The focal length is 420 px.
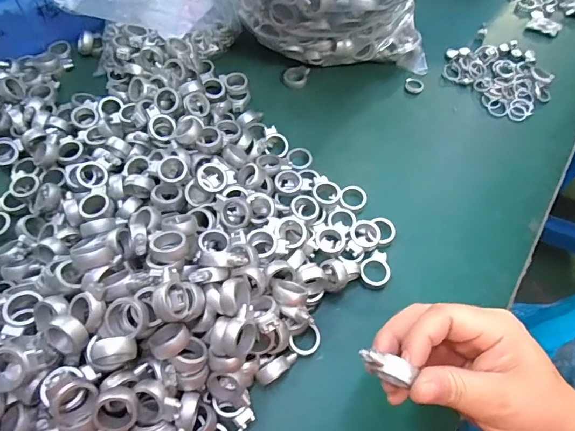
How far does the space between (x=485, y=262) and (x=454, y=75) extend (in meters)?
0.23

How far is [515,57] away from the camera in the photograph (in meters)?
0.50

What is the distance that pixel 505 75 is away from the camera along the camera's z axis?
488 mm

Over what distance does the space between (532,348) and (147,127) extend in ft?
1.17

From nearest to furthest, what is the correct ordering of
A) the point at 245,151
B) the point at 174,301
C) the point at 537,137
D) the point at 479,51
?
1. the point at 174,301
2. the point at 245,151
3. the point at 537,137
4. the point at 479,51

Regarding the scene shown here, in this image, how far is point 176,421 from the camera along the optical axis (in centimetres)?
26.9

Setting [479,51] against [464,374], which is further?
[479,51]

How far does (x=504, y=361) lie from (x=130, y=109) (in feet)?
1.26

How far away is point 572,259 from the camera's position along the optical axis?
113.4 centimetres

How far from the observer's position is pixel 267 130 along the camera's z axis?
42.8 centimetres

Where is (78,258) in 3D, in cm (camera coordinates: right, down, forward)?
(-14.2, 2.9, 28.8)

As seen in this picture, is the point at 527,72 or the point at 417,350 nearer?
the point at 417,350

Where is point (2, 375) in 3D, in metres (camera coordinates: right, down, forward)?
(-0.174, 0.098, 0.259)

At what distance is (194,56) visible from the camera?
45.9 cm

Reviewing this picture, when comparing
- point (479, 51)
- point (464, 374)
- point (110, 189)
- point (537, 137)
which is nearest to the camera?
point (464, 374)

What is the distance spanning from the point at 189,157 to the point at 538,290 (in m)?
1.21

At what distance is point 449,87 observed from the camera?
482 mm

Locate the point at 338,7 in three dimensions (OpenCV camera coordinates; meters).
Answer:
(0.044, -0.179, 0.363)

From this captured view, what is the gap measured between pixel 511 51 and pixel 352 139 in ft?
0.77

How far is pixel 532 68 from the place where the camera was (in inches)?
19.18

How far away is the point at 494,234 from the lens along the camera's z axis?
0.40 m

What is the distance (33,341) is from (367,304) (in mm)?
247

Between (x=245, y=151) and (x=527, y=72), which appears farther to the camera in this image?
(x=527, y=72)
